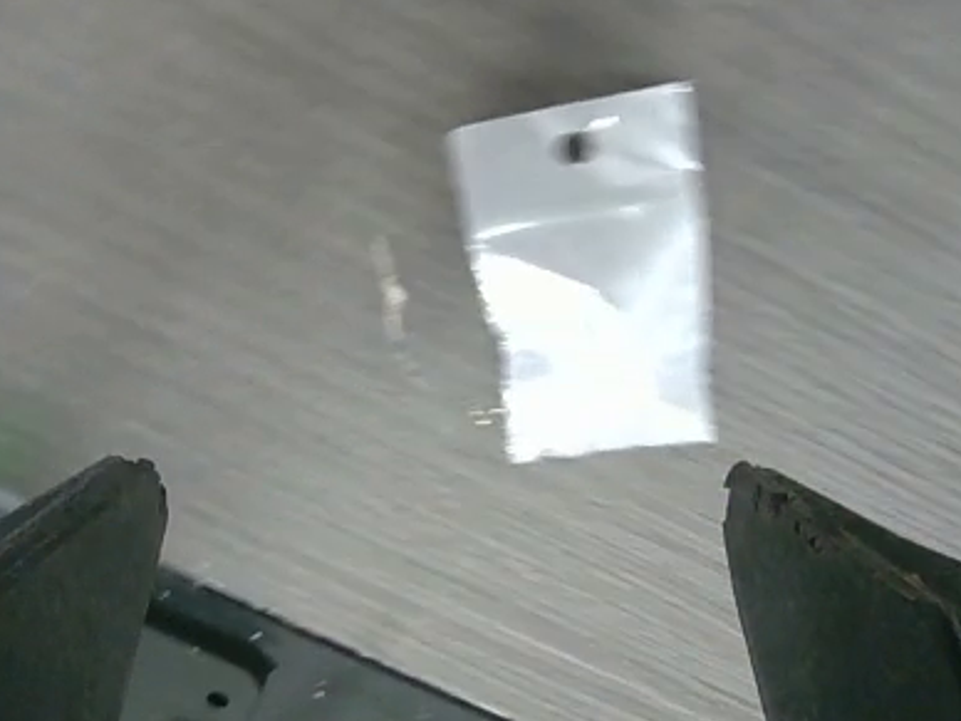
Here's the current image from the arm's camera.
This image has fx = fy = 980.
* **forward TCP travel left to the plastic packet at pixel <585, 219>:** 64 mm
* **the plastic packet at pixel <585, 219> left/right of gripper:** Right
